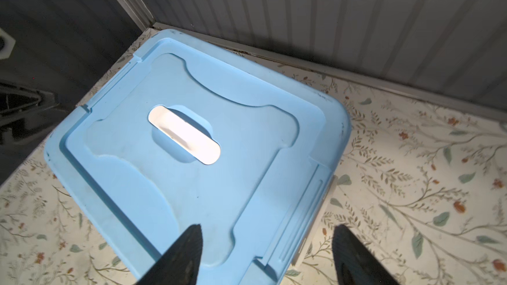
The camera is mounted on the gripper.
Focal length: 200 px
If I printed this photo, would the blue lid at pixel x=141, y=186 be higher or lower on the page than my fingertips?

The blue lid at pixel x=141, y=186 is higher in the photo.

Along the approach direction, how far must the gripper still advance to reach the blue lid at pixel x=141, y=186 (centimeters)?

10.3 cm forward.

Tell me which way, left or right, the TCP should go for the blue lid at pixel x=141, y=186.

Left, no doubt.

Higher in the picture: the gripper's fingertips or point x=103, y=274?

The gripper's fingertips are higher in the picture.

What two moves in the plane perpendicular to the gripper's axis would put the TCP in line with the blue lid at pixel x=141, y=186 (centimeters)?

Move 13.6 cm left and 6.6 cm down.

